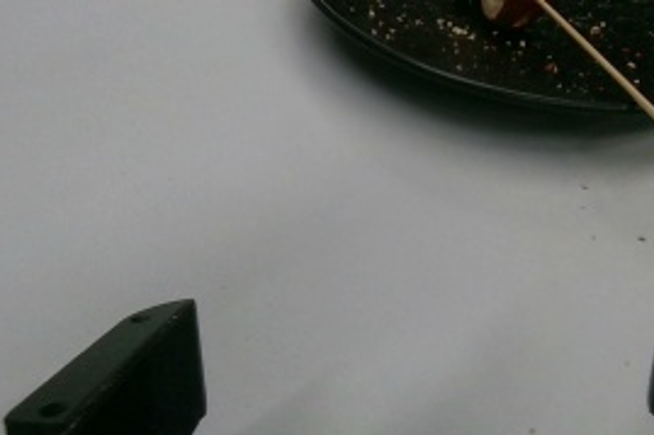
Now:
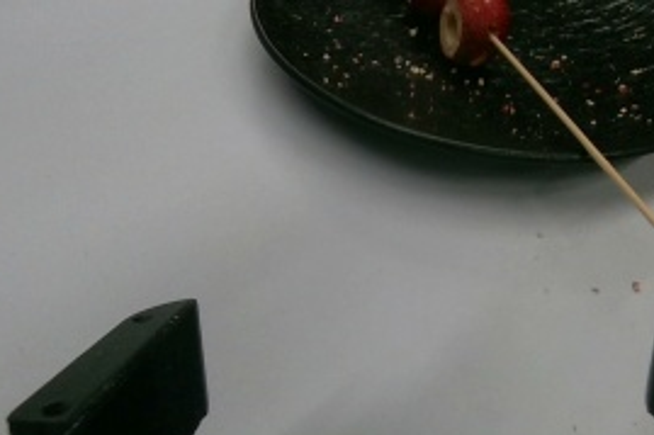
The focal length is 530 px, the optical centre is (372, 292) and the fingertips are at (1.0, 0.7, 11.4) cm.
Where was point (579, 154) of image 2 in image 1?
[627, 105]
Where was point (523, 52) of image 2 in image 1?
[563, 18]
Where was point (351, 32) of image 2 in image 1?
out of view
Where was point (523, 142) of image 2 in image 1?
[570, 94]
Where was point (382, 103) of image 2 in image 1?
[428, 56]
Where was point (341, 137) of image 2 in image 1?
[384, 92]
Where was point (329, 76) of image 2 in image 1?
[375, 29]
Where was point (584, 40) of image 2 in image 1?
[622, 9]
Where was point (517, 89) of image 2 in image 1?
[558, 51]
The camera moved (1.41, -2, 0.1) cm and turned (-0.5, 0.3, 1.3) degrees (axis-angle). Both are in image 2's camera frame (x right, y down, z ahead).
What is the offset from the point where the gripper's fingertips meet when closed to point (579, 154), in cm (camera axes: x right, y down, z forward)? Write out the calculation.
Match in image 1: (627, 105)
Lens distortion: small
Without the rotation = (627, 105) rotated by (0.5, -0.3, -1.3) degrees = (620, 95)
Disparity in y = 95 - 154 = -59 px
Pixels from centre = 95 - 292 = -197 px
Depth = (focal length × move down - pixels from centre × move ahead) / disparity = (530 × (-2) - (-197) × 0.1) / (-59) = (-1060 - (-19.7)) / (-59) = -1040.3 / (-59) = 17.6 cm
Right of the camera = (x - centre x) × depth / focal length = (579 - 372) × 17.6 / 530 = 6.9 cm
Down from the camera = (y - centre y) × depth / focal length = (154 - 292) × 17.6 / 530 = -4.6 cm
From the fingertips = (right, down, depth) - fingertips = (6.9, -4.6, 17.6) - (1.0, 0.7, 11.4) = (5.9, -5.3, 6.2) cm
Is that point where the fingertips would close? no
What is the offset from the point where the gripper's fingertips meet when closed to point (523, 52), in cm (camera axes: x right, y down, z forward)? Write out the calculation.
Match in image 1: (563, 18)
Lens distortion: small
Without the rotation = (563, 18) rotated by (0.5, -0.3, -1.3) degrees = (554, 8)
Disparity in y = 8 - 52 = -44 px
Pixels from centre = 8 - 292 = -284 px
Depth = (focal length × move down - pixels from centre × move ahead) / disparity = (530 × (-2) - (-284) × 0.1) / (-44) = (-1060 - (-28.4)) / (-44) = -1031.6 / (-44) = 23.4 cm
Right of the camera = (x - centre x) × depth / focal length = (523 - 372) × 23.4 / 530 = 6.7 cm
Down from the camera = (y - centre y) × depth / focal length = (52 - 292) × 23.4 / 530 = -10.6 cm
From the fingertips = (right, down, depth) - fingertips = (6.7, -10.6, 23.4) - (1.0, 0.7, 11.4) = (5.7, -11.3, 12.0) cm
Is that point where the fingertips would close? no
